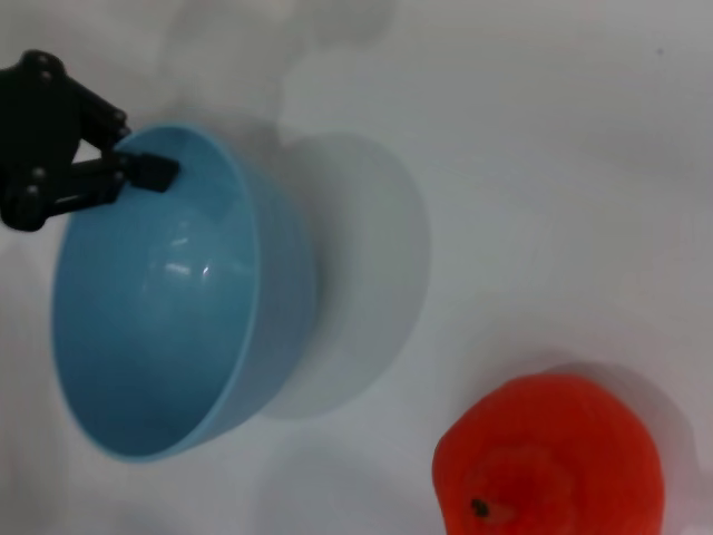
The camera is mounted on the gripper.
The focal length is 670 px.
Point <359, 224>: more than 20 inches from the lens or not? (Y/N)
N

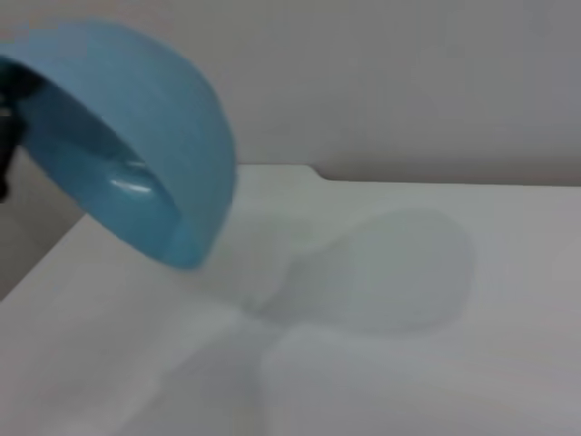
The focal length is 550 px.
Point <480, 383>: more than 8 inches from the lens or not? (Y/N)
Y

